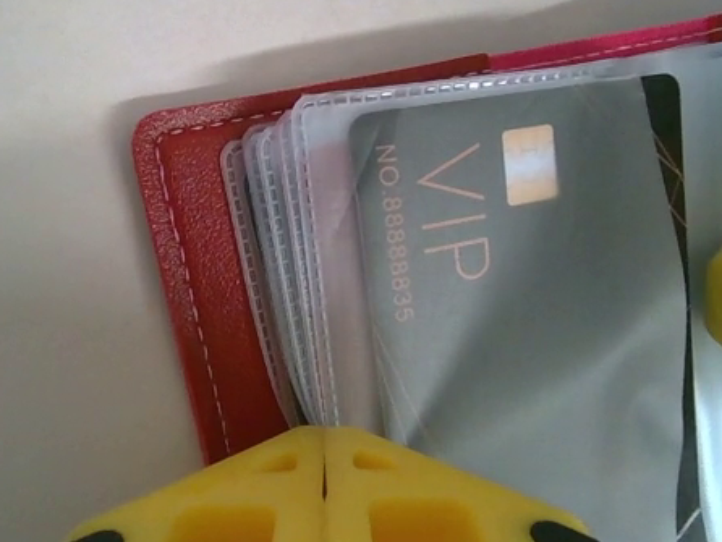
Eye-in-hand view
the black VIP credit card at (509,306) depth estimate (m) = 0.10
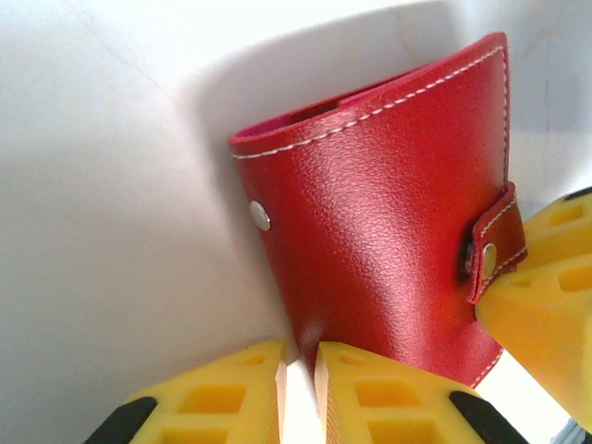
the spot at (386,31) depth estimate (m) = 0.09
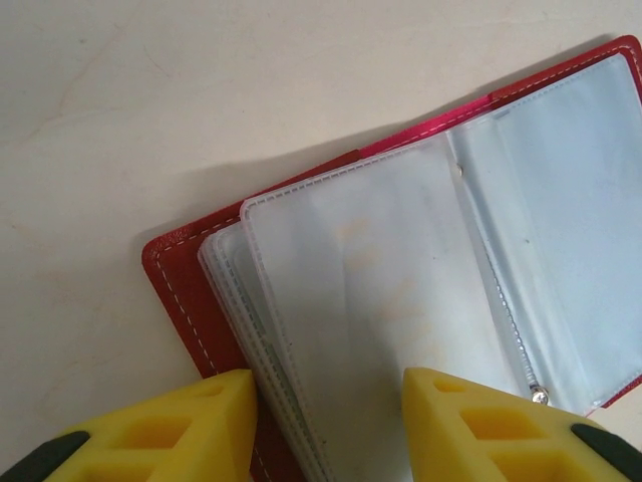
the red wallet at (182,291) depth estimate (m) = 0.09
